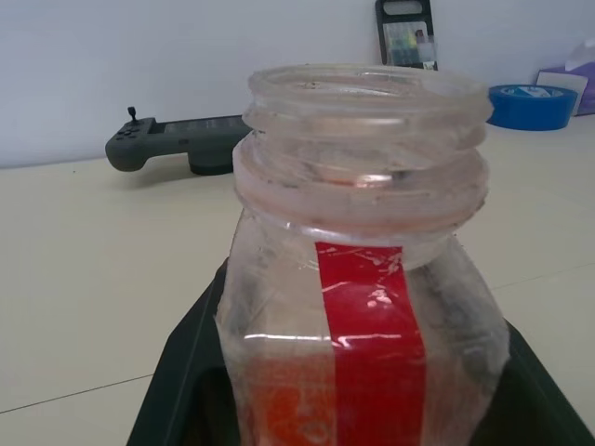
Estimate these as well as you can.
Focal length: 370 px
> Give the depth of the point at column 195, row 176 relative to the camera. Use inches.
16.9
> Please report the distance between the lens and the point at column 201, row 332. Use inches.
2.6
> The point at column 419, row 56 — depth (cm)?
51.2
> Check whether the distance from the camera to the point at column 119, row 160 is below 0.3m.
nope
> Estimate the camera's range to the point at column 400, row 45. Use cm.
50.8
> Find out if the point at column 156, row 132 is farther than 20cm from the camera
yep
